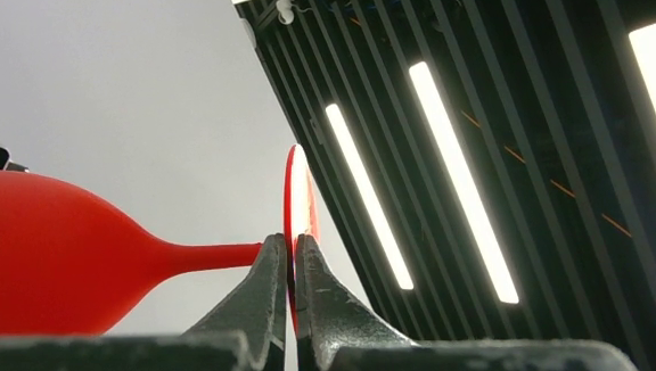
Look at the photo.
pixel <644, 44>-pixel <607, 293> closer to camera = pixel <644, 44>
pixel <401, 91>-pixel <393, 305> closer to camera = pixel <401, 91>
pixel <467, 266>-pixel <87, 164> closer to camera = pixel <87, 164>
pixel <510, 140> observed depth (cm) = 206
